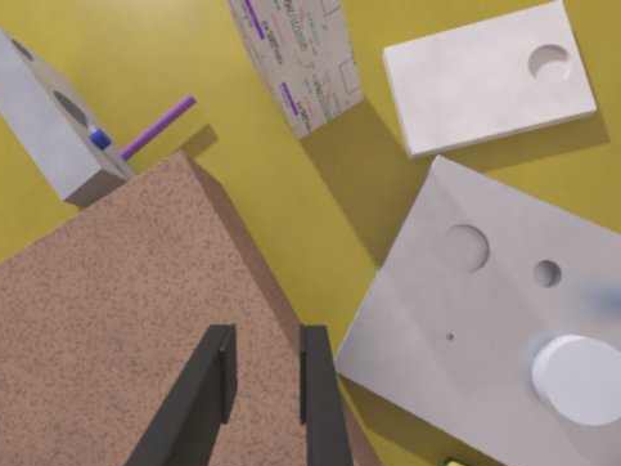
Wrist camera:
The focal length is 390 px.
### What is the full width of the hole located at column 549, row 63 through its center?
3 cm

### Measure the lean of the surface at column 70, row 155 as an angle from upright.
90 degrees

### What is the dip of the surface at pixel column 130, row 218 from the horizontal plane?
0 degrees

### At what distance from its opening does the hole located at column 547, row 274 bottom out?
1 cm

